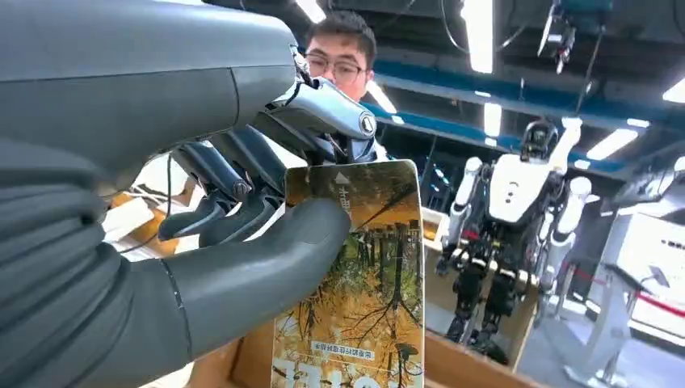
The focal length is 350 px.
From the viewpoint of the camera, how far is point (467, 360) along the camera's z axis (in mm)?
216

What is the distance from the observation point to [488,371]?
0.694 feet

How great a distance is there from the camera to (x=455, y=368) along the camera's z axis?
216mm
